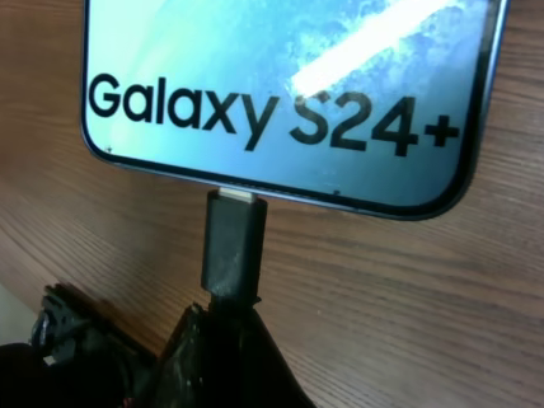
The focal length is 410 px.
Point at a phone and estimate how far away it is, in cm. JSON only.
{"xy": [289, 65], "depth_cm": 6.7}
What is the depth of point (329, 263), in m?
0.331
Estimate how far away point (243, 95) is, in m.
0.070
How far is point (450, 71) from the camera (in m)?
0.058
